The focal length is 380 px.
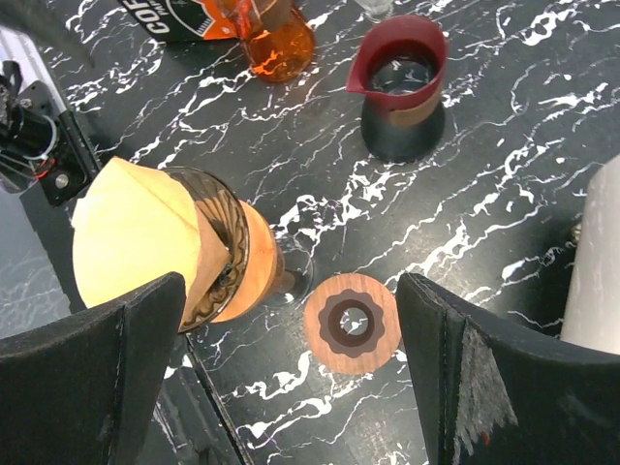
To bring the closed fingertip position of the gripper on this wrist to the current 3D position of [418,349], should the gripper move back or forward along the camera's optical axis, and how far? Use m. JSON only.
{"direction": "back", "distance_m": 0.028}

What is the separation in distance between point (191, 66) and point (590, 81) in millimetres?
469

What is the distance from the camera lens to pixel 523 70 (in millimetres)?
404

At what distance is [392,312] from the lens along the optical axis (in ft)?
1.22

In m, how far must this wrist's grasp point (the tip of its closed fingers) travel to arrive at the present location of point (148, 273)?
0.10

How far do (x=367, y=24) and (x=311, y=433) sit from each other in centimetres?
47.0

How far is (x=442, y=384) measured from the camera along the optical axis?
0.10 metres

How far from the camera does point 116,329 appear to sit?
93mm

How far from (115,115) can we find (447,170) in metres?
0.45

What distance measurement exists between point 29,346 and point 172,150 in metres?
0.46

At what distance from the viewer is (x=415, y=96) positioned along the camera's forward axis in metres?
0.30

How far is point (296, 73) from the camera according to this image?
0.47 meters

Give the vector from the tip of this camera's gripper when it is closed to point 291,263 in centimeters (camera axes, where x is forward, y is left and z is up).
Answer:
(28.3, 1.4, -1.4)

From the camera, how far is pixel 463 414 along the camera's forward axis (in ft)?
0.29

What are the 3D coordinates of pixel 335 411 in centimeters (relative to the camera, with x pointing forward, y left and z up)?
(39.6, -2.6, -18.3)

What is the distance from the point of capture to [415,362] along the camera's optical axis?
126 mm

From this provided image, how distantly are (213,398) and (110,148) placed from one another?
35.7 cm

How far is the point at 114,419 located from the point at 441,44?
0.33m

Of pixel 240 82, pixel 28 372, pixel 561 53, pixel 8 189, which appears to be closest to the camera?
pixel 28 372

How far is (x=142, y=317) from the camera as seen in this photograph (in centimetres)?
10.8

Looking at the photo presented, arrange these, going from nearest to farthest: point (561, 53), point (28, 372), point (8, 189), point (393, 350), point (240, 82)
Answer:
point (28, 372)
point (393, 350)
point (561, 53)
point (240, 82)
point (8, 189)

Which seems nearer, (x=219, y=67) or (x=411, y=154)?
(x=411, y=154)

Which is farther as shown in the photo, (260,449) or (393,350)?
(260,449)

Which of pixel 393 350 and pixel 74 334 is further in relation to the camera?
pixel 393 350

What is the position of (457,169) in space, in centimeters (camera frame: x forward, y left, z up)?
(40.5, -15.7, 7.1)

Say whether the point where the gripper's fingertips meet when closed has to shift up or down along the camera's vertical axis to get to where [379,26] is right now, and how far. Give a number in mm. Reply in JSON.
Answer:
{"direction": "up", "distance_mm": 189}

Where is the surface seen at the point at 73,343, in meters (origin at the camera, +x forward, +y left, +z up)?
(0.077, 0.048, -0.022)
